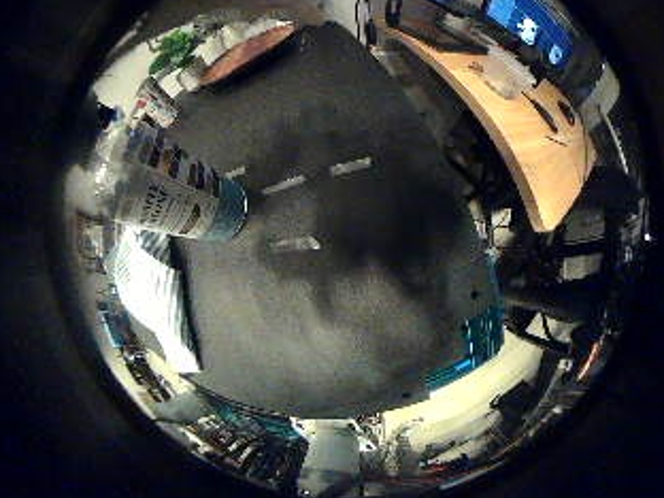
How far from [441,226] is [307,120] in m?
0.190

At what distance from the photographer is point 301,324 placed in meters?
0.150

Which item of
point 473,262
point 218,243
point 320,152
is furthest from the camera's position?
point 218,243

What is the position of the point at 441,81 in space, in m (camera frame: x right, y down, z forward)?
(0.258, -0.389, 0.184)

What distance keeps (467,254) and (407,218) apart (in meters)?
0.069

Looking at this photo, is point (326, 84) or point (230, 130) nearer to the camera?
point (326, 84)

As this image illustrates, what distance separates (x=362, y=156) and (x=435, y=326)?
0.179 metres

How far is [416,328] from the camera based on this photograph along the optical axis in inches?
5.09

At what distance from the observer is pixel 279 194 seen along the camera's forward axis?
6.11 inches

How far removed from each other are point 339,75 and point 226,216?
0.241m

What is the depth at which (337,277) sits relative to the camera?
143 mm

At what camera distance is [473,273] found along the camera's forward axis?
0.387ft

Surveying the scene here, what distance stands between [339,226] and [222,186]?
0.373 feet

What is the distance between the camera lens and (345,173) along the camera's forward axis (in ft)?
0.465

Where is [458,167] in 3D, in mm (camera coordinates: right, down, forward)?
(761, -458, 687)

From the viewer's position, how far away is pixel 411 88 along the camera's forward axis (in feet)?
1.357

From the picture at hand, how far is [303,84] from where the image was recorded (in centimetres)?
15.4

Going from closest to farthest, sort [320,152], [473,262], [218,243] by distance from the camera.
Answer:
[473,262] < [320,152] < [218,243]

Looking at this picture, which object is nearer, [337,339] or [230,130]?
[337,339]

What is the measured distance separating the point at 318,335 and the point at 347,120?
0.225m

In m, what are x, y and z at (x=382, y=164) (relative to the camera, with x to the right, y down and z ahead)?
(0.048, -0.080, 0.134)

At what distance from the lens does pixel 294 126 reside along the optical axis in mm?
154

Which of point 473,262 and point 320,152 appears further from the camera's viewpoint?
point 320,152
